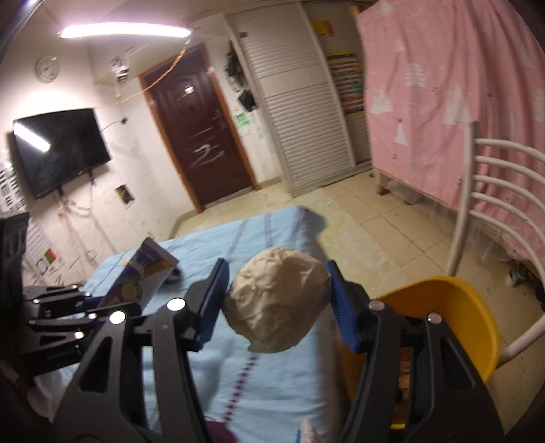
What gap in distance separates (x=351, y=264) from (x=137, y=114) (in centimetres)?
278.6

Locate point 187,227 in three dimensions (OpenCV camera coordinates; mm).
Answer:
(-1108, 149, 2455)

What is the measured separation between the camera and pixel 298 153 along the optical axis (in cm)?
197.3

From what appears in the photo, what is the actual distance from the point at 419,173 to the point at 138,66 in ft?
9.511

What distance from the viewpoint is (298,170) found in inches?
80.76

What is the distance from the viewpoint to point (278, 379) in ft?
0.421

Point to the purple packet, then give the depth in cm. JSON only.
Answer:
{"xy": [143, 276], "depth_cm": 16.0}

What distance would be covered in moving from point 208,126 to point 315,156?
134.4cm

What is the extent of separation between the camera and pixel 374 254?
115.3cm

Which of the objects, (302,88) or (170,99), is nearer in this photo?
(302,88)

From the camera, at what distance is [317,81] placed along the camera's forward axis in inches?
66.25

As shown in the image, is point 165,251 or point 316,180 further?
point 316,180

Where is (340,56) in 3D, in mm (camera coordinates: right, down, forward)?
(654, -1624, 1614)

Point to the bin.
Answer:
(453,307)

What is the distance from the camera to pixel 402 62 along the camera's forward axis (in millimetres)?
843

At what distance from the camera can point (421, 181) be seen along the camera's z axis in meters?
1.060

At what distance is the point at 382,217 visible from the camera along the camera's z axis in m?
1.411

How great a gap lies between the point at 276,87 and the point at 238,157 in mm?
1078

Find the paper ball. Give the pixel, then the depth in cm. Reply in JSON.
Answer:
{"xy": [279, 303], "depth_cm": 8.2}

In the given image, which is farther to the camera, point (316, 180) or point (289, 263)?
point (316, 180)
